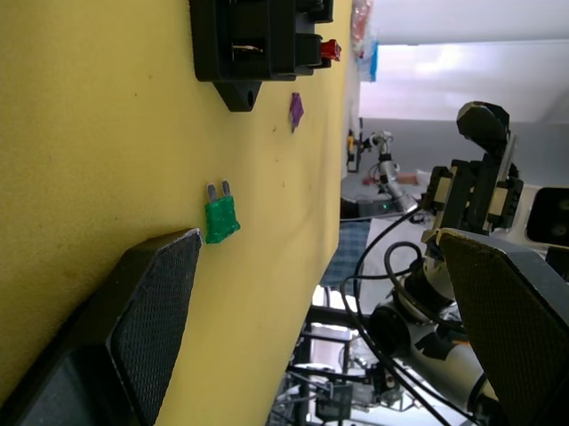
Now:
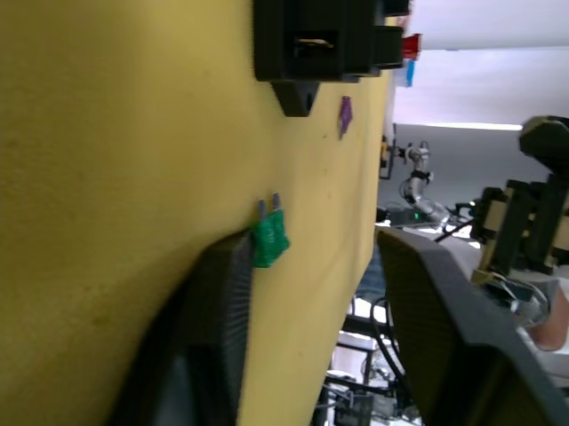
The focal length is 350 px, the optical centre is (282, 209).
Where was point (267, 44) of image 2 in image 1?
[204, 50]
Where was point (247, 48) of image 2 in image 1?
[187, 54]
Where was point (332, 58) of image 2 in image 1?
[262, 60]
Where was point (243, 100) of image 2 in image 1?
[186, 99]
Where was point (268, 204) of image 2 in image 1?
[218, 189]
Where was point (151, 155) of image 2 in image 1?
[105, 145]
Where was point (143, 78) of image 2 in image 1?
[94, 83]
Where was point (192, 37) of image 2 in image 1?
[135, 48]
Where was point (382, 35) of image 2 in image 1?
[302, 40]
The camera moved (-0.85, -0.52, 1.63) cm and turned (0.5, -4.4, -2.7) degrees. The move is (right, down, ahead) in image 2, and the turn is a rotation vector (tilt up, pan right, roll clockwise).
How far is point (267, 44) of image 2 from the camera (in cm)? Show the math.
Match in image 1: (204, 50)
Lens distortion: small
With the camera's turn undone = (204, 50) rotated by (-0.5, 4.4, 2.7) degrees = (239, 53)
Shift in x = 239 - 267 = -28 px
Pixels from centre = 239 - 282 = -43 px
Depth = (focal length × move right - pixels from centre × move ahead) / shift = (350 × (-0.85) - (-43) × 1.63) / (-28) = (-297.5 - (-70.09)) / (-28) = -227.41 / (-28) = 8.1 cm
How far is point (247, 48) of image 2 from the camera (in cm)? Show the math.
Match in image 1: (187, 54)
Lens distortion: small
With the camera's turn undone = (187, 54) rotated by (-0.5, 4.4, 2.7) degrees = (223, 57)
Shift in x = 223 - 247 = -24 px
Pixels from centre = 223 - 282 = -59 px
Depth = (focal length × move right - pixels from centre × move ahead) / shift = (350 × (-0.85) - (-59) × 1.63) / (-24) = (-297.5 - (-96.17)) / (-24) = -201.33 / (-24) = 8.4 cm
